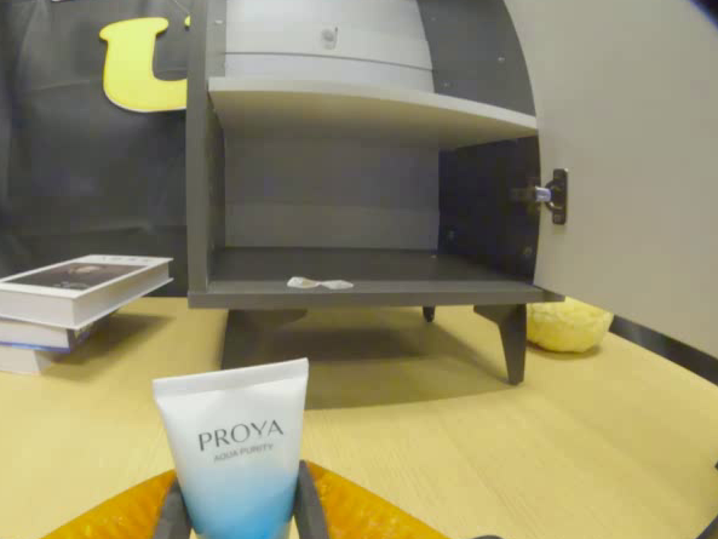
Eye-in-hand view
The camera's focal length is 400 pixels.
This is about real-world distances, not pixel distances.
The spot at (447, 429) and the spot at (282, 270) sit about 2.9 inches from each other.
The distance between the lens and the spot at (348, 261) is 5.5 inches.
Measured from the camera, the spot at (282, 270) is 4.6 inches away.
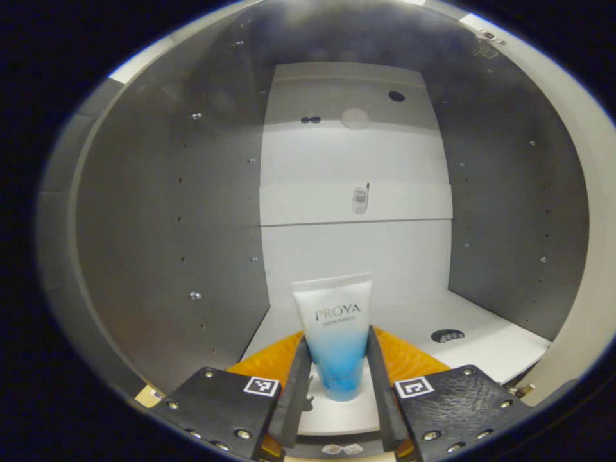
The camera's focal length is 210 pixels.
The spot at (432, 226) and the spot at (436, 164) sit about 1.6 inches from each other.
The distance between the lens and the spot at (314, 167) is 3.8 inches.
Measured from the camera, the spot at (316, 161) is 3.8 inches away.
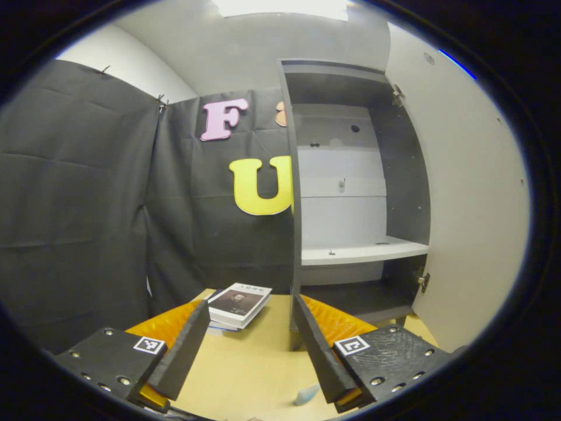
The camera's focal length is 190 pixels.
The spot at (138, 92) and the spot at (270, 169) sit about 12.6 inches from each other.
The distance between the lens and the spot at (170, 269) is 9.5 inches.
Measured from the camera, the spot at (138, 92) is 8.2 inches away.
